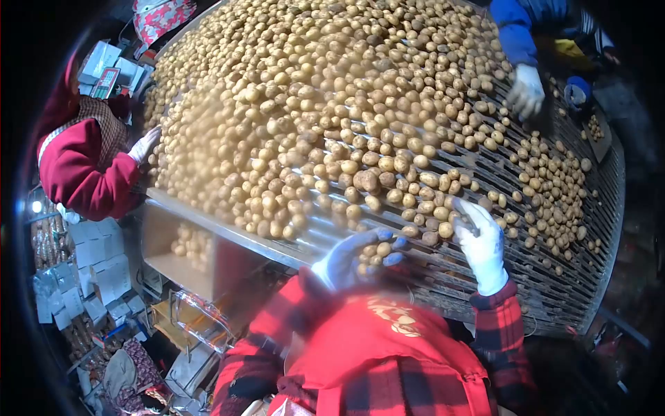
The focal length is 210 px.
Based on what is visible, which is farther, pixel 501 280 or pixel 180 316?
pixel 180 316

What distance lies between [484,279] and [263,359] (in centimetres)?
36.4

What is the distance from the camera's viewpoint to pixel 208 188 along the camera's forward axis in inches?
18.49

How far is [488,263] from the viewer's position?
27.6 centimetres

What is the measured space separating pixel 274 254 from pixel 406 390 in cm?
38.3

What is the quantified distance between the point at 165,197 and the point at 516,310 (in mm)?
945

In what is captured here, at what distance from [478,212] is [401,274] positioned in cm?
25.2

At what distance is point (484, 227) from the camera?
0.921 ft

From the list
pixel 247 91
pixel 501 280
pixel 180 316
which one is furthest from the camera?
pixel 180 316

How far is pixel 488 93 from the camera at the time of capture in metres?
0.38

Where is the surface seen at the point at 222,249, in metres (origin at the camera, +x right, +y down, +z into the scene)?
(-0.532, 0.078, 0.808)

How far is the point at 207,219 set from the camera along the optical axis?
484 mm

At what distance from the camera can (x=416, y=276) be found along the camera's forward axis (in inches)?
19.81

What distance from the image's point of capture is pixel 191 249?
677mm

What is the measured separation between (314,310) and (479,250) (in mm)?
289

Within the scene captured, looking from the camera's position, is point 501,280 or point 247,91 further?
point 247,91

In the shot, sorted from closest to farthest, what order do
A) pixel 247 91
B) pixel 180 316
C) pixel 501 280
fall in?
pixel 501 280, pixel 247 91, pixel 180 316

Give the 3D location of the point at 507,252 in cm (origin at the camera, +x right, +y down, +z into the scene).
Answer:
(43.7, 5.8, 45.4)

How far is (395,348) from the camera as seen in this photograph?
194 millimetres

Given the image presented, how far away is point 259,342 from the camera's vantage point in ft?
1.01

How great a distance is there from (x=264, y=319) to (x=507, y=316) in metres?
0.41

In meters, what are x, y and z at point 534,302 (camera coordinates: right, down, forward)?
(0.588, 0.222, 0.442)
